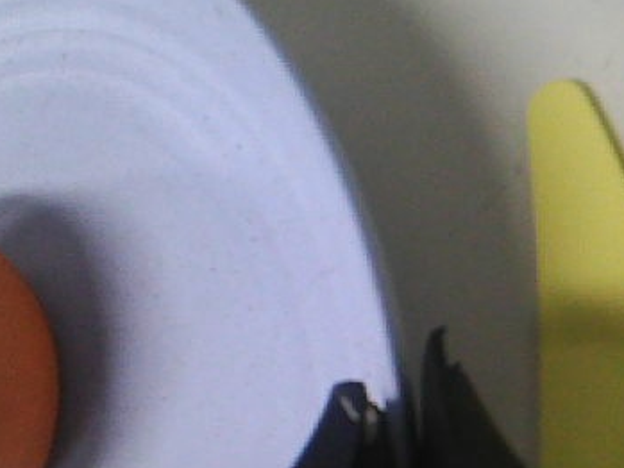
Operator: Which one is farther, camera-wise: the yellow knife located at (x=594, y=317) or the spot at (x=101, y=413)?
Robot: spot at (x=101, y=413)
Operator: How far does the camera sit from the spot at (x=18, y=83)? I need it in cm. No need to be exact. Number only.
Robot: 19
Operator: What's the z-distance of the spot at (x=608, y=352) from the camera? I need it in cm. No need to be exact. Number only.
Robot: 14
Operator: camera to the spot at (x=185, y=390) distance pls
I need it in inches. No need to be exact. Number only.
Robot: 7
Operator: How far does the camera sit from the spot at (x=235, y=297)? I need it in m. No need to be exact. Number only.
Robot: 0.16
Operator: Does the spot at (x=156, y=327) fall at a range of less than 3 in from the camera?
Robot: no
